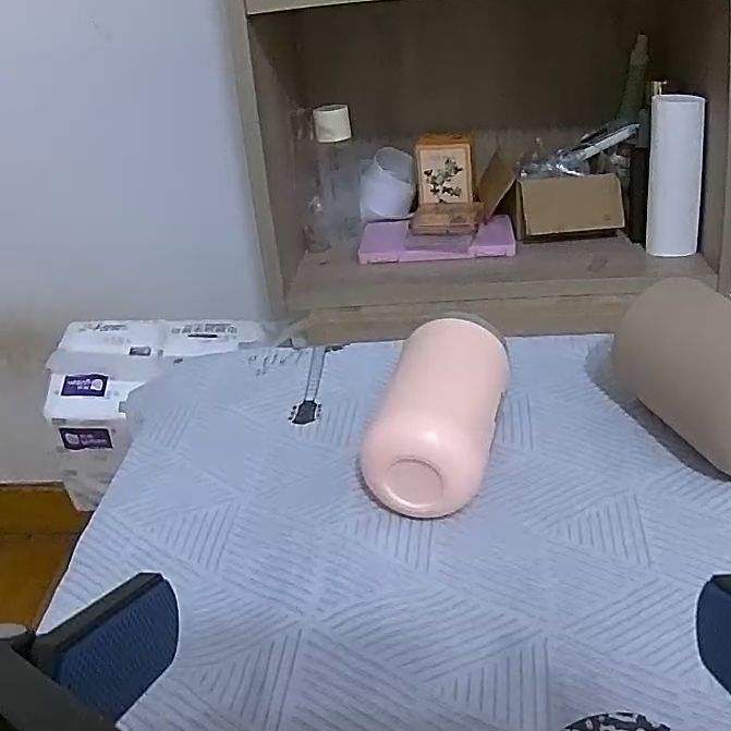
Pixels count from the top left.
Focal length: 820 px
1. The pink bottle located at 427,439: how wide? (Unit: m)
My estimate is 0.05 meters.
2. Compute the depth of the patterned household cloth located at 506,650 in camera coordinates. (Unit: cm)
It's 31 centimeters away.
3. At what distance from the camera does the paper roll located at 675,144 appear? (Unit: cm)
I'd say 79 centimeters.
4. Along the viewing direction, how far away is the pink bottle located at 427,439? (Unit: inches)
It's roughly 14 inches from the lens.
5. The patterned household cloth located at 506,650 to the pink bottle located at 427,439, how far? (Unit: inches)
They're about 4 inches apart.
